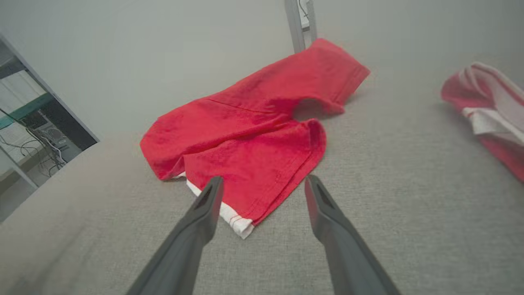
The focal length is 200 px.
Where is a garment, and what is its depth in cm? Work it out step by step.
Location: (231, 136)
Edges: (192, 191), (328, 41)
Apparent size = √((328 − 192)² + (191 − 41)²) = 202 px
Actual size ≈ 25.5 cm
Depth = focal length × actual size ÷ apparent size = 200 × 25.5 ÷ 202 = 25.2 cm
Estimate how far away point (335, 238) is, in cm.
7.1
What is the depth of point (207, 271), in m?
0.168
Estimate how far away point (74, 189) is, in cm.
37.1
